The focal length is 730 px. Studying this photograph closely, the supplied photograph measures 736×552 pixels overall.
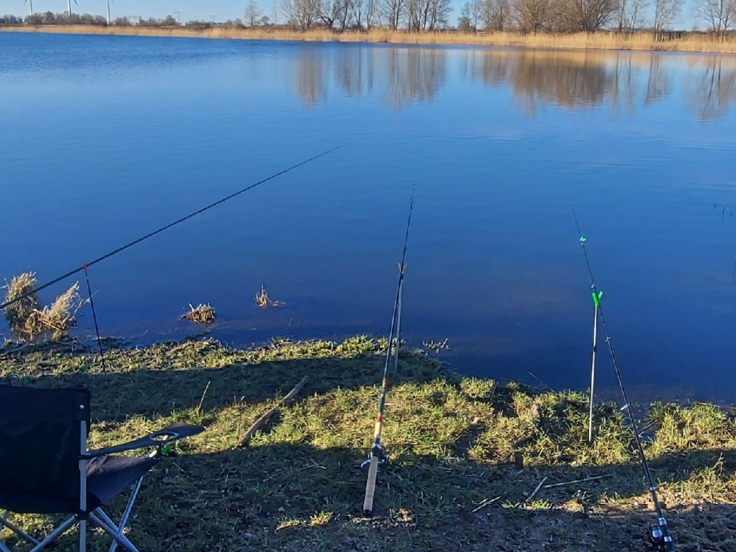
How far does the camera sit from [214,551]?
123 inches

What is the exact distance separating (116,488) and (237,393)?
209 cm

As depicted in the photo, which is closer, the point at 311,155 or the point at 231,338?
the point at 231,338

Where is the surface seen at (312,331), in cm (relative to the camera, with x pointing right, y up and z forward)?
(-48, -48, 645)

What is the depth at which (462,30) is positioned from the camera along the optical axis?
6727 centimetres

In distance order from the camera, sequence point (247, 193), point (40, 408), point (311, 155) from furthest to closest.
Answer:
point (311, 155), point (247, 193), point (40, 408)

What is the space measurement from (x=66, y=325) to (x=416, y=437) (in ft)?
12.5

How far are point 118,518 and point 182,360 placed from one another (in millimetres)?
2215

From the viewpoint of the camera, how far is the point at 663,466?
4004 millimetres

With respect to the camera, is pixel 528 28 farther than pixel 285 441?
Yes

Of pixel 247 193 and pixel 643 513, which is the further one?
pixel 247 193

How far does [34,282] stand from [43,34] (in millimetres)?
71721

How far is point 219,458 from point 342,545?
102 centimetres

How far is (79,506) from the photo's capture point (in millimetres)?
2557

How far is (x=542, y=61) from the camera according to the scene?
38016mm

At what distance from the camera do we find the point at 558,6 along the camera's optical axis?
56.7 meters

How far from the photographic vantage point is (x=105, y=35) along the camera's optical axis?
7359 cm

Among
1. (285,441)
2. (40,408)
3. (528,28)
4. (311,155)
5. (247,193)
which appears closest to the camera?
(40,408)

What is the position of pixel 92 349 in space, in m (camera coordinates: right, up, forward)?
(-2.22, -0.59, 6.06)

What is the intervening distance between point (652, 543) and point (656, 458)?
108 cm

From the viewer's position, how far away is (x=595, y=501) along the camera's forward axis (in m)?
3.56

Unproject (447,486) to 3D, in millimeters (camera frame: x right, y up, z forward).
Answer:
(398, -1050, 3670)

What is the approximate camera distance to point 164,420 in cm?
442
